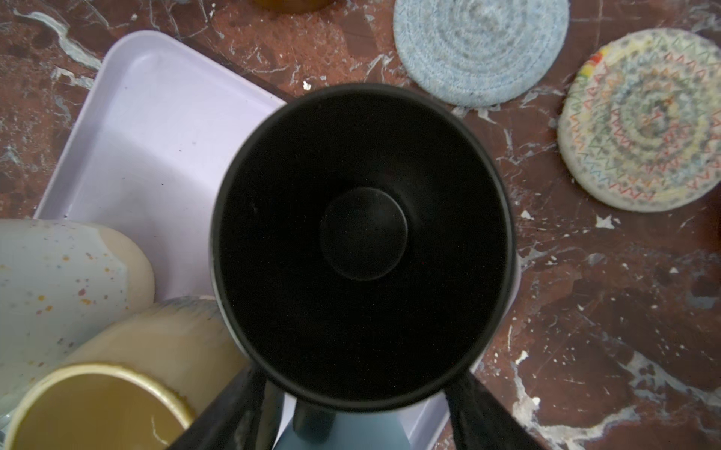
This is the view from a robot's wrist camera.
### Measure the gap from the fingertips to the black cup near (x=362, y=233). I need it in cm. Just the number.
8.6

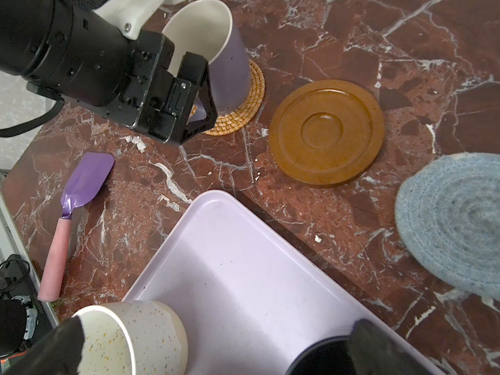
### Measure the gap from the fingertips to the brown wooden coaster near (x=327, y=132). I need it in cm. Just the number.
23.8

